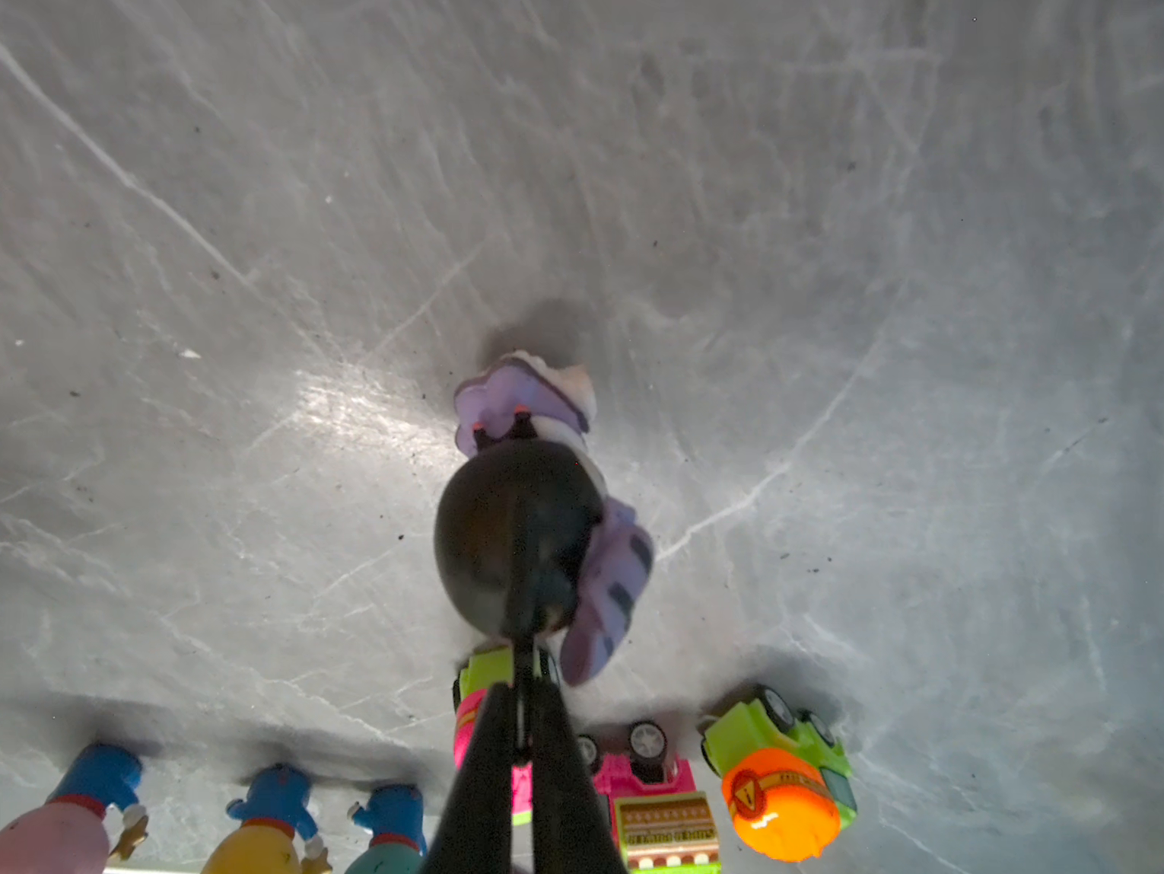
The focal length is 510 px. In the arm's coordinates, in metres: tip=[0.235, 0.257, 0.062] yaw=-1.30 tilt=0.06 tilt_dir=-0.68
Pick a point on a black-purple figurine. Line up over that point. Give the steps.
Black-purple figurine: pixel (480, 543)
Where the gripper would land: (517, 533)
Error right in the image ≈ -0.007 m
Error up in the image ≈ 0.029 m
Image right, in the arm's axes = (cos(yaw), sin(yaw)) = (cos(-1.30), sin(-1.30)) = (0.267, -0.964)
Image up, in the arm's axes = (-sin(yaw), cos(yaw)) = (0.964, 0.267)
Move = error right × image right + error up × image up = -0.007 × (0.267, -0.964) + 0.029 × (0.964, 0.267) = (0.026, 0.014) m
Target = tip + move = (0.235, 0.257) + (0.026, 0.014) = (0.261, 0.271) m
Length of the move = √(0.026² + 0.014²) = 0.030 m
Already lined up (within 0.02 m)? 0.030 ≥ 0.02, so no
